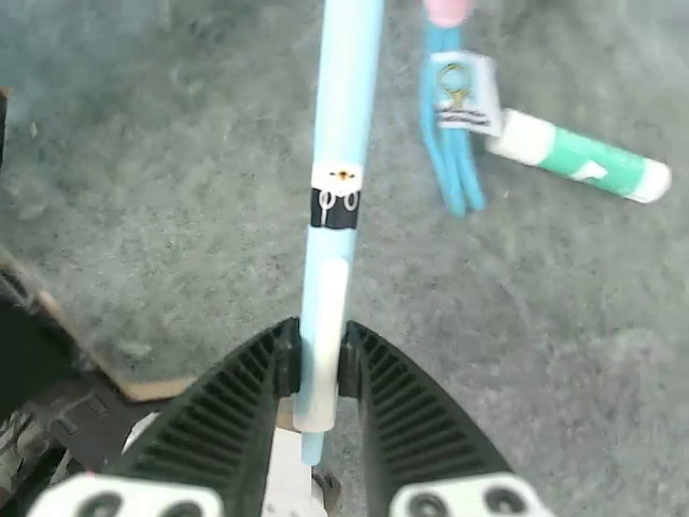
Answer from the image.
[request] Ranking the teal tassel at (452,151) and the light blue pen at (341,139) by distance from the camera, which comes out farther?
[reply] the teal tassel
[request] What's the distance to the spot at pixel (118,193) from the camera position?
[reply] 21.9 centimetres
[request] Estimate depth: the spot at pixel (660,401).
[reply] 26.1 centimetres
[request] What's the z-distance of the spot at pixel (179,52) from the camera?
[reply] 21.0 centimetres
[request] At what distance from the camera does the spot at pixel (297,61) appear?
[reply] 21.4 centimetres
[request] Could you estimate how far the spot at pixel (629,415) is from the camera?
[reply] 26.1 centimetres
